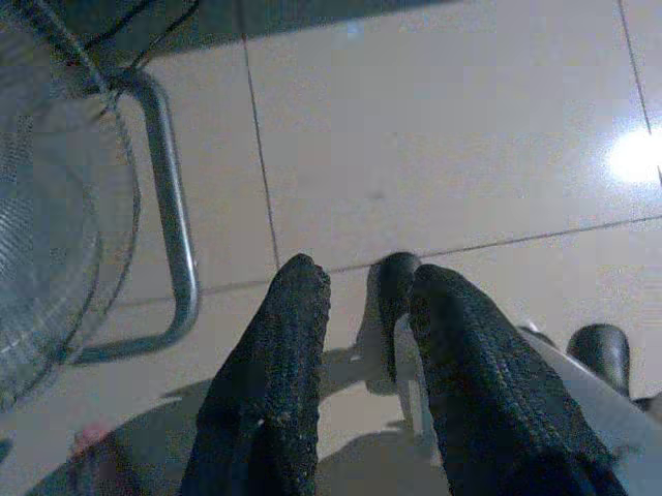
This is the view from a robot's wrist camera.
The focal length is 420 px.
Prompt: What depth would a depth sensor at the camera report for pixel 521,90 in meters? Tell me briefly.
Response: The distance between the lens and pixel 521,90 is 0.595 m.

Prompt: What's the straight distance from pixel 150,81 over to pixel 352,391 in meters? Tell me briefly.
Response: From pixel 150,81 to pixel 352,391 it is 0.556 m.

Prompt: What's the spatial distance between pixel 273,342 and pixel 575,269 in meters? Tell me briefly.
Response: Straight-line distance, pixel 273,342 to pixel 575,269: 0.636 m.

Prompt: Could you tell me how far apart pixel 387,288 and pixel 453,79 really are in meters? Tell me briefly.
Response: Taking depth into account, pixel 387,288 and pixel 453,79 are 0.323 m apart.

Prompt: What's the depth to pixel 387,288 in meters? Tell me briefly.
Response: Relative to the camera, pixel 387,288 sits at a depth of 0.579 m.

